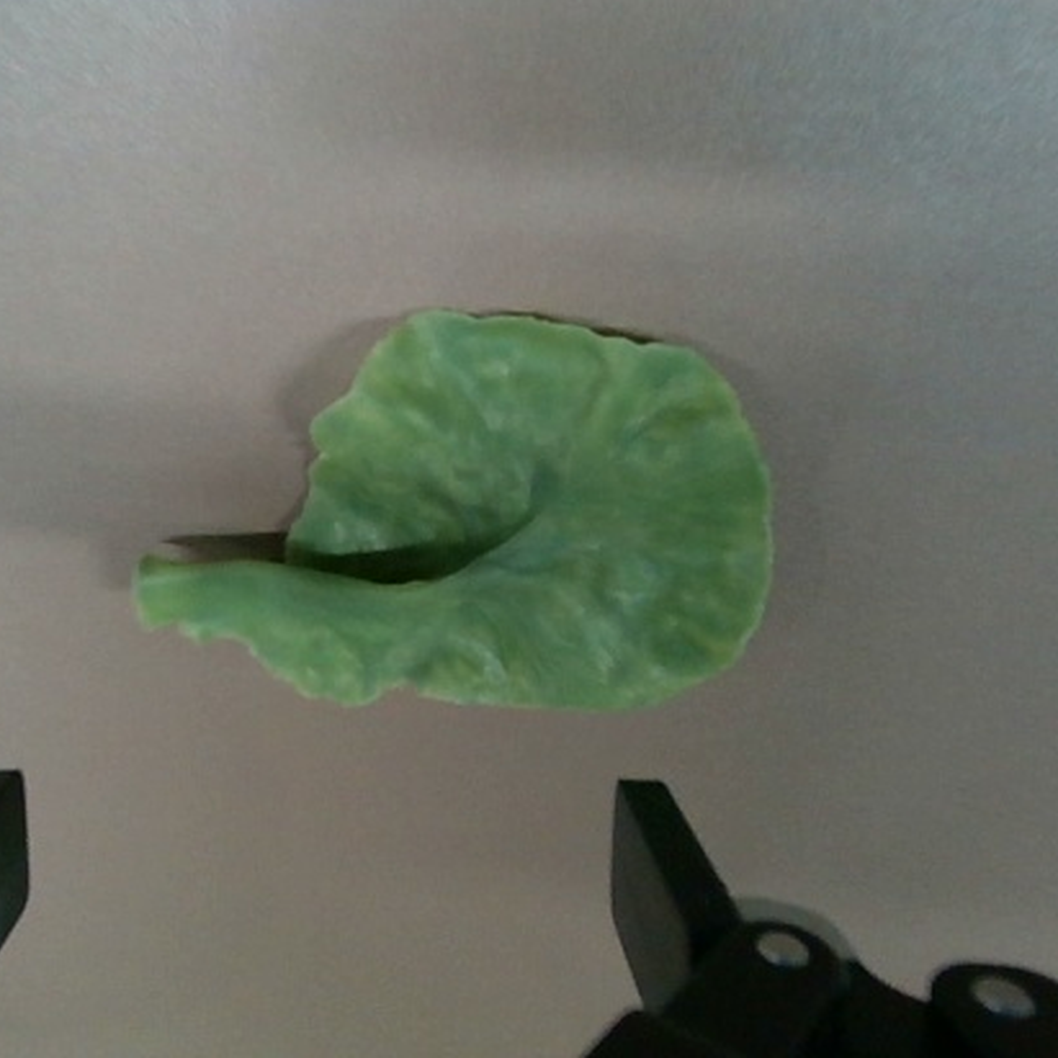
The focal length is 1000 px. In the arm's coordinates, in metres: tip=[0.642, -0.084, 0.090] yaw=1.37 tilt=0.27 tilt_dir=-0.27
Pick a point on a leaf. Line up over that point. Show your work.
Leaf: at (534, 529)
Where the gripper would land: (346, 586)
Error right in the image ≈ 0.045 m
Error up in the image ≈ 0.012 m
Image right, in the arm's axes = (cos(yaw), sin(yaw)) = (cos(1.37), sin(1.37)) = (0.199, 0.980)
Image up, in the arm's axes = (-sin(yaw), cos(yaw)) = (-0.980, 0.199)
Move = error right × image right + error up × image up = 0.045 × (0.199, 0.980) + 0.012 × (-0.980, 0.199) = (-0.003, 0.046) m
Target = tip + move = (0.642, -0.084) + (-0.003, 0.046) = (0.639, -0.038) m
Length of the move = √((-0.003)² + 0.046²) = 0.046 m
Lined up before moving (within 0.02 m)? 0.046 ≥ 0.02, so no
